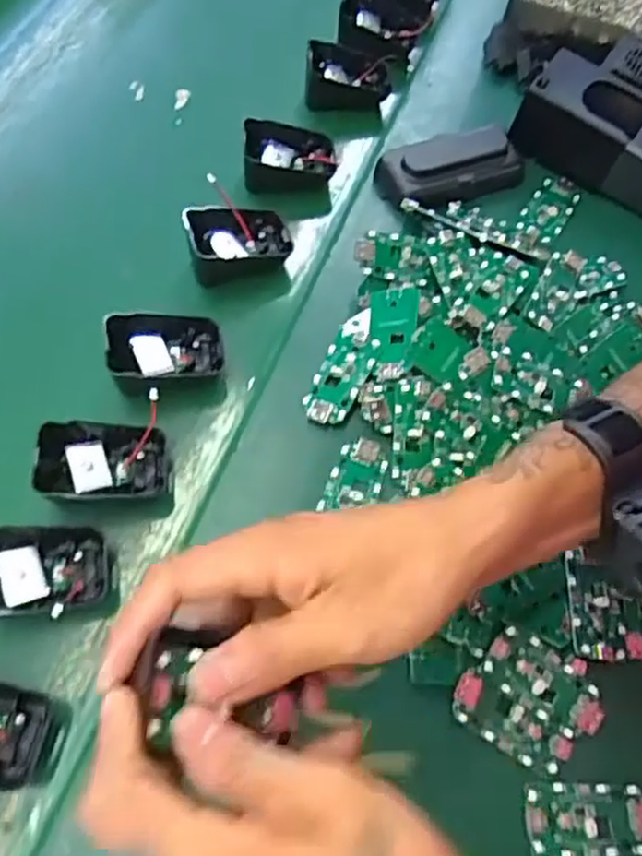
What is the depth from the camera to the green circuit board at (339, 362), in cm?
44.8
